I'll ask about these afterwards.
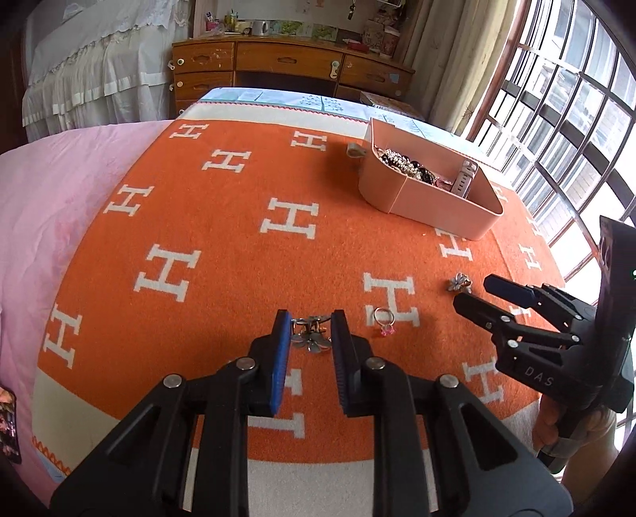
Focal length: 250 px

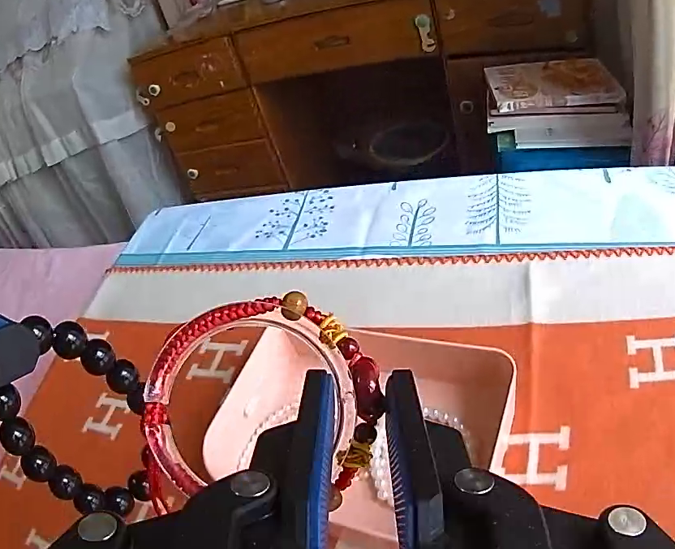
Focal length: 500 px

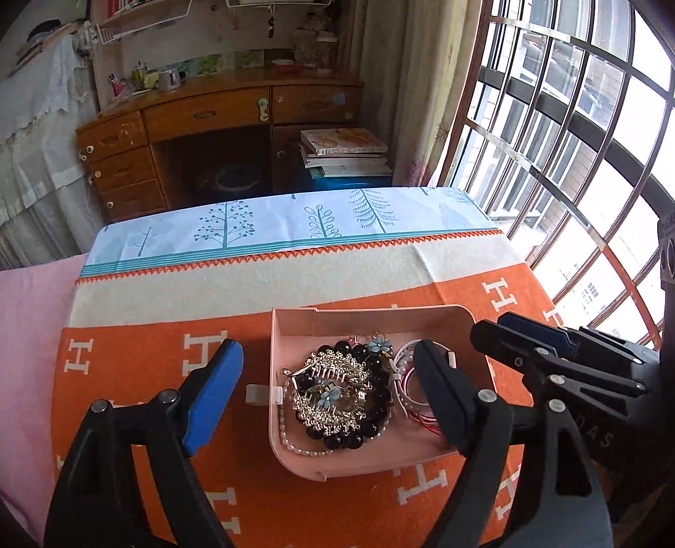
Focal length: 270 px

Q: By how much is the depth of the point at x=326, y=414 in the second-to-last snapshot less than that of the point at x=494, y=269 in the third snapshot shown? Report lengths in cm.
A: 22.4 cm
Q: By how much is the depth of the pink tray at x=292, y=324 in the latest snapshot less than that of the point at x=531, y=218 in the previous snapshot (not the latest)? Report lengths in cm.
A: 21.2 cm
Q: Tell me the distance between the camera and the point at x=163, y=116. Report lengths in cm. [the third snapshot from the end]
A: 104.3 cm
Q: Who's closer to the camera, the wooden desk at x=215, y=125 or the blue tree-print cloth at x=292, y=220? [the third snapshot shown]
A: The blue tree-print cloth
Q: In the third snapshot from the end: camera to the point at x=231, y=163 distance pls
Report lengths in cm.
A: 25.3 cm
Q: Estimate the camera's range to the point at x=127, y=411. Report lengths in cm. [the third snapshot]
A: 6.0 cm
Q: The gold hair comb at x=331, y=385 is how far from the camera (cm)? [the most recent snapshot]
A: 19.8 cm
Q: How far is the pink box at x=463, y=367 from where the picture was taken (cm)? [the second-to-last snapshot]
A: 31.5 cm
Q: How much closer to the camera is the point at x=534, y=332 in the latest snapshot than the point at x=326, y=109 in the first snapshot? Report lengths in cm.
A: 27.3 cm
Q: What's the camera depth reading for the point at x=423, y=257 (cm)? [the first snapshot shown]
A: 21.4 cm
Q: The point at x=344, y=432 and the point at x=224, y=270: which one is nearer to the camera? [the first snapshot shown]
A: The point at x=344, y=432
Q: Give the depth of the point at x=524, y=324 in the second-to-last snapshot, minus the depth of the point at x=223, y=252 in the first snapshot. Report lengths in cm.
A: 17.1 cm
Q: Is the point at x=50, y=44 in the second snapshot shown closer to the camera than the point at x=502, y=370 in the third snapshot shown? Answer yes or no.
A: No
